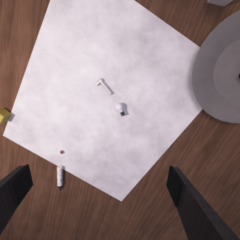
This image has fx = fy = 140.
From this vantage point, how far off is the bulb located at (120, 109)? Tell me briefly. Around 365mm.
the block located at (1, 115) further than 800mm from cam No
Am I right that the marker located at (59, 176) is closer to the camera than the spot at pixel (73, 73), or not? No
